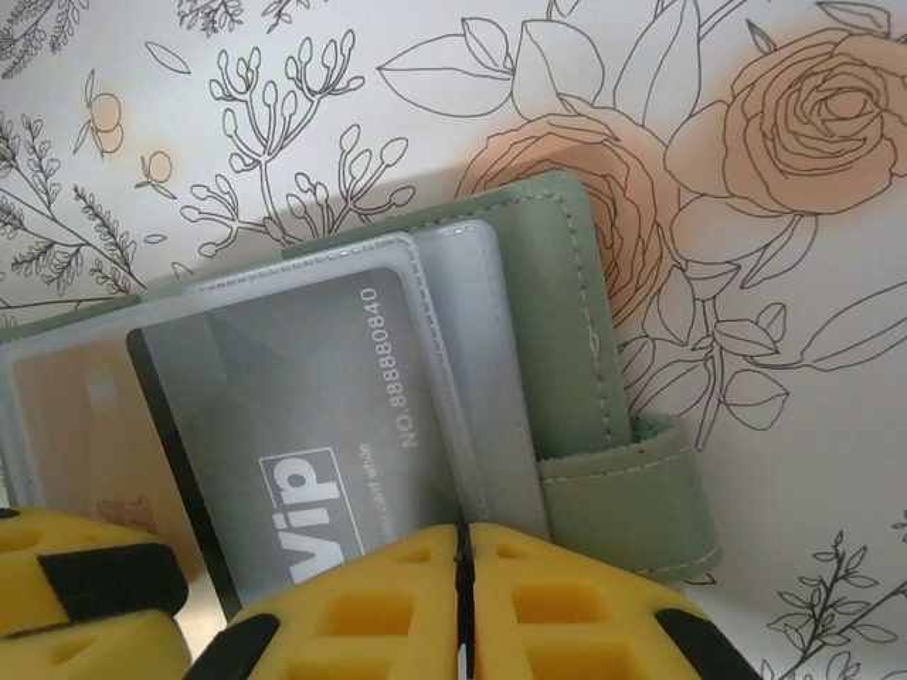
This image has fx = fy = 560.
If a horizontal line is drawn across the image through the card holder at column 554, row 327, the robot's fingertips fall below it.
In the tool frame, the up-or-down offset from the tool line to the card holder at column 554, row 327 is 4 centimeters up.
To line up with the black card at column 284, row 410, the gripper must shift left.
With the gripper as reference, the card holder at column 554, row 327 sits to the right.
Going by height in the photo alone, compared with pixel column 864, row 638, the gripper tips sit higher.
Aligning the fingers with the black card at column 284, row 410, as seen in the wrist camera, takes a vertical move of 2 centimeters up.
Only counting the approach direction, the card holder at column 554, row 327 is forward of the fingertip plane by 1 centimeter.
